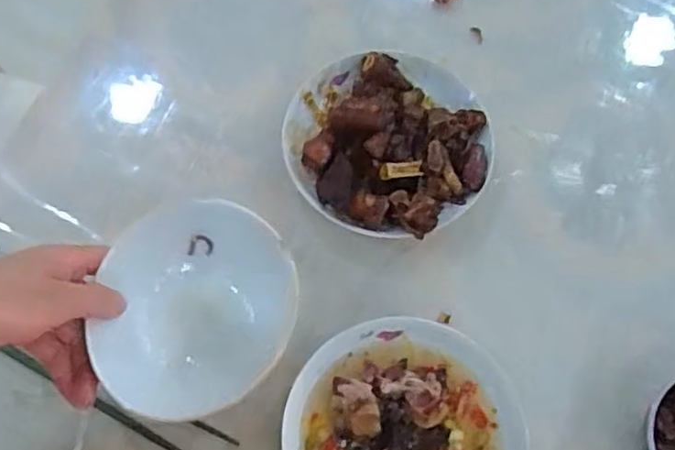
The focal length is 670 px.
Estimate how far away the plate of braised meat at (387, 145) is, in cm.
54.3
